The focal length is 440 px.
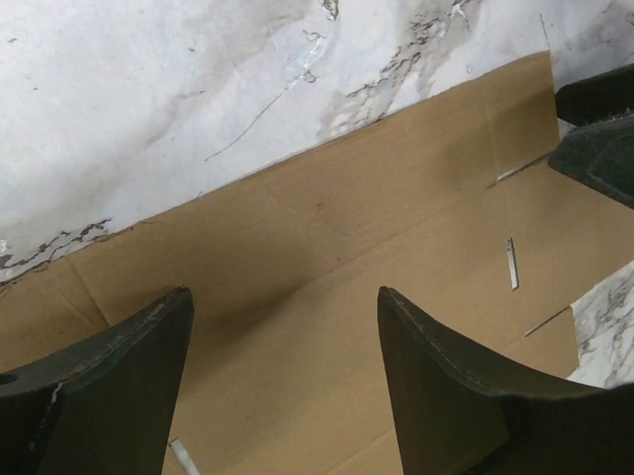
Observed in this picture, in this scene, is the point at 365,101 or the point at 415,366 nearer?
the point at 415,366

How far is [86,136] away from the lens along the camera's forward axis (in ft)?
0.421

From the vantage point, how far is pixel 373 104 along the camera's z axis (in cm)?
17.0

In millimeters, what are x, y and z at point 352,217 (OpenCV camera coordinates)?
(14, -8, 175)

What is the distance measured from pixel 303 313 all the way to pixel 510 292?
118 mm

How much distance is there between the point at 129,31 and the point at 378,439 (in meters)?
0.195

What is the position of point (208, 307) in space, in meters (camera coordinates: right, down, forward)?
(-0.039, 0.025, 0.156)

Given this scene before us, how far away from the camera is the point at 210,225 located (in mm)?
151

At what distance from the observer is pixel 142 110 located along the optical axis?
0.134m

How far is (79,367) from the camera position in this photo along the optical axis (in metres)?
0.080

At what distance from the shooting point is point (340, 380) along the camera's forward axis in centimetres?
19.0

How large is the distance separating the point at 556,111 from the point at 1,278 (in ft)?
0.782

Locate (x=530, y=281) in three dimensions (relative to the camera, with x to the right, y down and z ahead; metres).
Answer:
(0.112, 0.023, 0.234)

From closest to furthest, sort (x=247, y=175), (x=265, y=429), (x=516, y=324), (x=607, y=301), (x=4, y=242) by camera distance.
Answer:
(x=4, y=242) < (x=247, y=175) < (x=265, y=429) < (x=516, y=324) < (x=607, y=301)

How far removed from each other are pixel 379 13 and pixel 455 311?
136mm

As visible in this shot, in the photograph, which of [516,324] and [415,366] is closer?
[415,366]

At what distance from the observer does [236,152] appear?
0.491ft

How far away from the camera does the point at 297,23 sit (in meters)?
0.150

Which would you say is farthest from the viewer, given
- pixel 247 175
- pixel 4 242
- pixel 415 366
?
pixel 247 175

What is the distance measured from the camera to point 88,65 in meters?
0.125

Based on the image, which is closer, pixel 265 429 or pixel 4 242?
pixel 4 242

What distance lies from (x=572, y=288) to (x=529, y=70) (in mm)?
126

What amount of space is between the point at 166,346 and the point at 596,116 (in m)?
0.208
